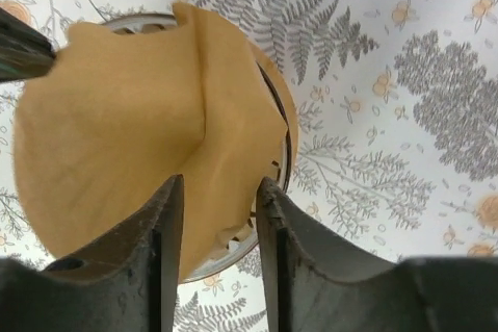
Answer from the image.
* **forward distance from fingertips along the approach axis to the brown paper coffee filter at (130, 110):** 0.04 metres.
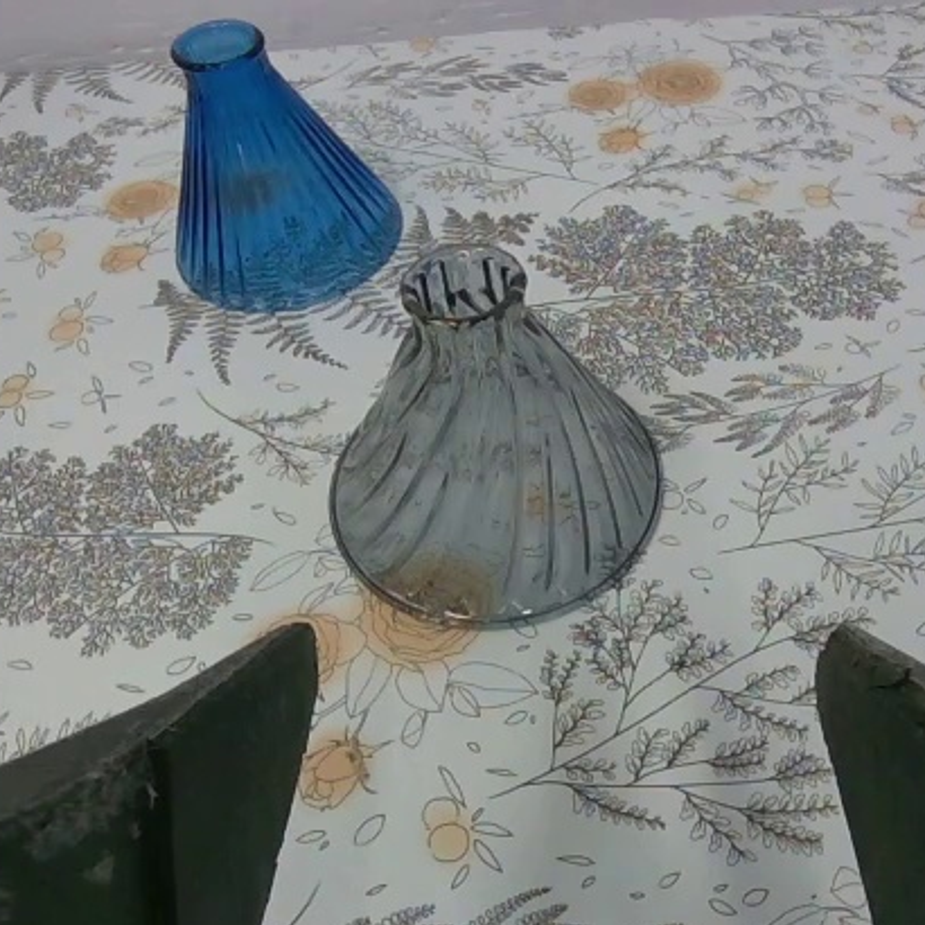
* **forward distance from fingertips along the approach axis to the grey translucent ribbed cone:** 0.09 metres.
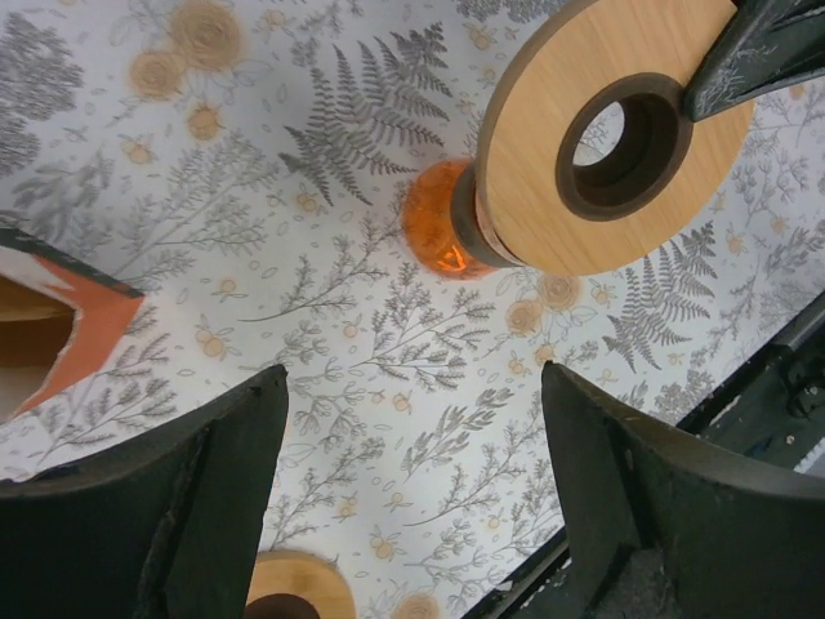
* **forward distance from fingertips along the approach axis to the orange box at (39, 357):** 0.06 metres.
